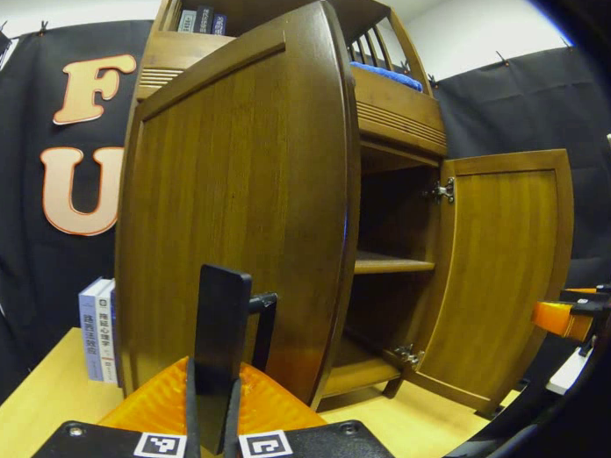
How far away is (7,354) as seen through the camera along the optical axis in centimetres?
23.5

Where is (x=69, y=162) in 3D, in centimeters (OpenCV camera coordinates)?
(-35.5, -12.2, 30.9)

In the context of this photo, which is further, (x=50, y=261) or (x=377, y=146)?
(x=50, y=261)

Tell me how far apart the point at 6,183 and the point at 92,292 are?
1.023ft

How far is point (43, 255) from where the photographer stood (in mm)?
301

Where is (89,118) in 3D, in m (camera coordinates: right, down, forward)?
(-0.326, -0.207, 0.315)

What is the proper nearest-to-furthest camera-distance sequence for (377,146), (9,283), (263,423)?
(263,423) → (377,146) → (9,283)

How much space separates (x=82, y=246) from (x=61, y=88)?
1.075ft

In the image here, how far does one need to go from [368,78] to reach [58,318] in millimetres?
573

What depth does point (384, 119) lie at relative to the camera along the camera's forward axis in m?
0.203

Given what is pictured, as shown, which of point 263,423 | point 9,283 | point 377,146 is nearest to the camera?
point 263,423

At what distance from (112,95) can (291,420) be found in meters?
0.508

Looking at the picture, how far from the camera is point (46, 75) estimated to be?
10.28 inches

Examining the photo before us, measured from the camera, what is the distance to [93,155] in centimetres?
32.7

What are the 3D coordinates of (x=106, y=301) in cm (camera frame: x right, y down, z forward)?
(-18.4, 8.3, 21.1)

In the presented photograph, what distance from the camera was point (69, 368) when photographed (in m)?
0.204

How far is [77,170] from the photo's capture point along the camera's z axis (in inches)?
12.50

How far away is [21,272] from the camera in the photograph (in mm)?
279

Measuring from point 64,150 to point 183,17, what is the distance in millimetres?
301

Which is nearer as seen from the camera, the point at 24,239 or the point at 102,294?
the point at 102,294

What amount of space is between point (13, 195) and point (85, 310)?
0.302 m

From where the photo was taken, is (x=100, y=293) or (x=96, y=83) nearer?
(x=100, y=293)

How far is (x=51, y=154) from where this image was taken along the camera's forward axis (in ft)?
0.957
